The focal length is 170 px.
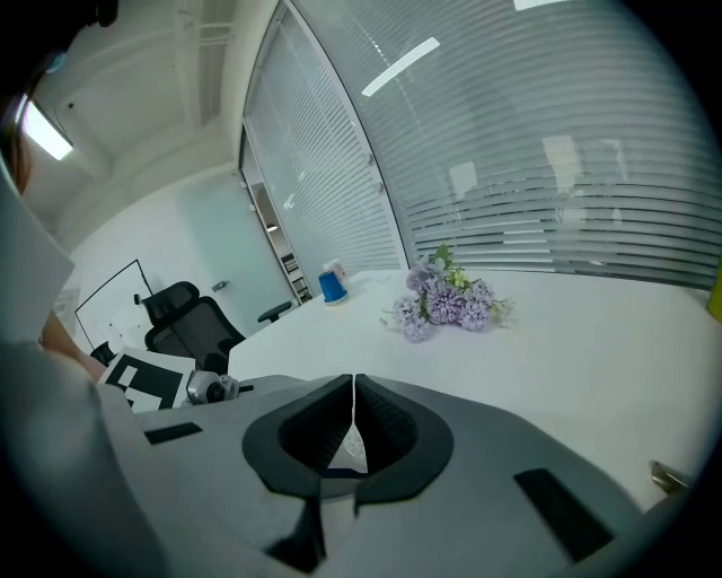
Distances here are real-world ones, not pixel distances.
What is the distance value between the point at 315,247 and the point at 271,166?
0.675 metres

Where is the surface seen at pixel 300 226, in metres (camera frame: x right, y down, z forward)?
(-0.376, -0.391, 1.011)

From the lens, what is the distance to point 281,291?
203.8 cm

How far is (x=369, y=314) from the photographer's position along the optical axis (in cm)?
37.3

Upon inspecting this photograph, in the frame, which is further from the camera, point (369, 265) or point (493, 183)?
point (369, 265)

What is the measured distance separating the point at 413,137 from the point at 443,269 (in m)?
0.358

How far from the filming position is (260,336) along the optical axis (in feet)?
1.517

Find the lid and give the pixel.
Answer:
(352,446)

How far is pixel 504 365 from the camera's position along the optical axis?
15.0 centimetres

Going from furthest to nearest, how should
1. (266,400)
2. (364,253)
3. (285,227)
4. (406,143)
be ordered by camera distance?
1. (285,227)
2. (364,253)
3. (406,143)
4. (266,400)

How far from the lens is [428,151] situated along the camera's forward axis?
0.331 meters

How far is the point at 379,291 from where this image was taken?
1.516 feet

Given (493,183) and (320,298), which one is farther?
(320,298)

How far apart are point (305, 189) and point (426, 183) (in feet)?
2.102

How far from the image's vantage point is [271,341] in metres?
0.414

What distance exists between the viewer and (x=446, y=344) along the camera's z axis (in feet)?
0.715

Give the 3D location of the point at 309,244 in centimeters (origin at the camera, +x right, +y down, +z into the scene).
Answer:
(-31.8, -27.6, 103.3)

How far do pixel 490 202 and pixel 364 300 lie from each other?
1.245 feet
